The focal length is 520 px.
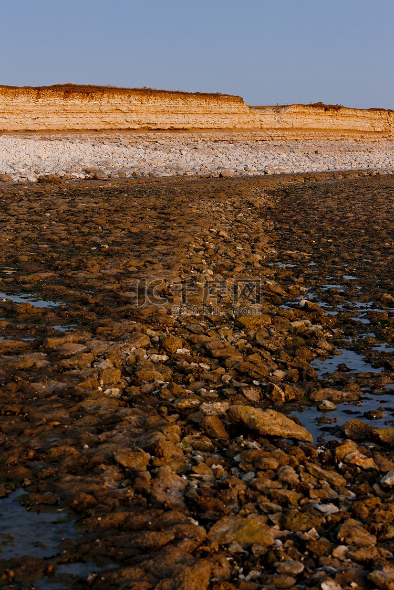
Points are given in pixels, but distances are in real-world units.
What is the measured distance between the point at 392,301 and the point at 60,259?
5040mm

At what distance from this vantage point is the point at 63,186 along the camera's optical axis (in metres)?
17.6

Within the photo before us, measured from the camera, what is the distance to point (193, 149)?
29219 millimetres

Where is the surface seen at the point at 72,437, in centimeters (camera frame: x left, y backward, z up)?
(88, -373, -101)

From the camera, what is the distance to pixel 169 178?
21.5m

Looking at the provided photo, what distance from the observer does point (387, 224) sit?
12875 mm

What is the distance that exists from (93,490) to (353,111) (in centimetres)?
4730

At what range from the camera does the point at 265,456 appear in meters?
3.63

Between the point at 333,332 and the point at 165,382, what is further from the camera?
the point at 333,332

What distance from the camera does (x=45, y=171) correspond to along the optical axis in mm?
20422

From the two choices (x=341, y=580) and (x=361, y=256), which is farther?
(x=361, y=256)

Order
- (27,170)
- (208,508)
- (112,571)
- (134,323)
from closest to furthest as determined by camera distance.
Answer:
(112,571) → (208,508) → (134,323) → (27,170)

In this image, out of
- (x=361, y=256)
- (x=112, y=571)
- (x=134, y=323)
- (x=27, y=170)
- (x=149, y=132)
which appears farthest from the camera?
(x=149, y=132)

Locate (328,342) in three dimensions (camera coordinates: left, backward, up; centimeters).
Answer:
(-148, -593, -54)

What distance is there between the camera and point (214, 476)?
135 inches

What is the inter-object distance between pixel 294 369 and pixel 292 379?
144mm

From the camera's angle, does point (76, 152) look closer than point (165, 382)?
No

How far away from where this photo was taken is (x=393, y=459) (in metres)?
3.78

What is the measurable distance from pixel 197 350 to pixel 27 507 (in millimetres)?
2698

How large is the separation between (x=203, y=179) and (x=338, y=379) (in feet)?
58.0

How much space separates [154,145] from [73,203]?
15965 millimetres

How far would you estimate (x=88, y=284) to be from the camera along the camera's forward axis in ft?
23.5

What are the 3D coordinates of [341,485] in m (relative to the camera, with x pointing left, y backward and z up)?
(-0.94, -3.43, -1.25)
